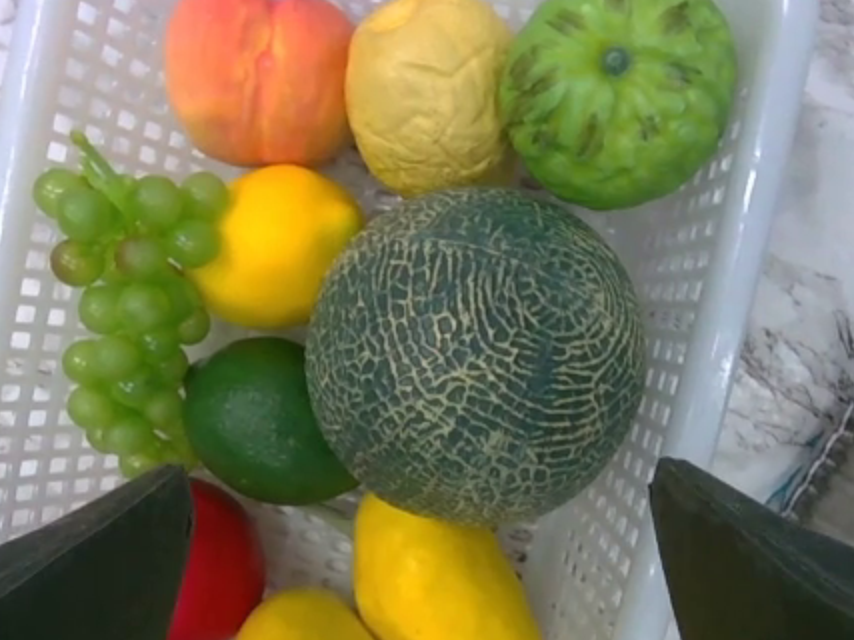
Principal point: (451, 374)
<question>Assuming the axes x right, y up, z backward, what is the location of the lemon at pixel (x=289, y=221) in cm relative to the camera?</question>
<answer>(-6.1, 5.7, -29.3)</answer>
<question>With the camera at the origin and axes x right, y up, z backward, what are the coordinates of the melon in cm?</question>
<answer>(0.8, 1.0, -22.8)</answer>
